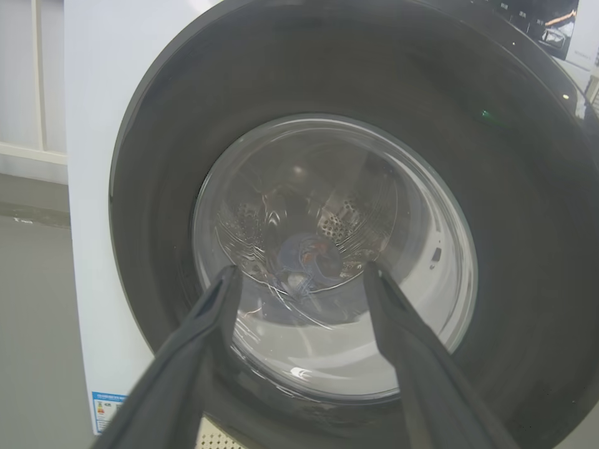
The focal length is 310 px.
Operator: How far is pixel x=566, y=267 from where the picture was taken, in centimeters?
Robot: 18.6
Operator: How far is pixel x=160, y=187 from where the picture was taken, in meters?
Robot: 0.307
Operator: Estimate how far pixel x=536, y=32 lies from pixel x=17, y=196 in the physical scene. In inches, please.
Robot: 50.1
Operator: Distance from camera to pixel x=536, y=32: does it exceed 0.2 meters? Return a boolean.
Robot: True
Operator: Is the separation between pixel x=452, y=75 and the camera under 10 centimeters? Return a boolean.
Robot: False
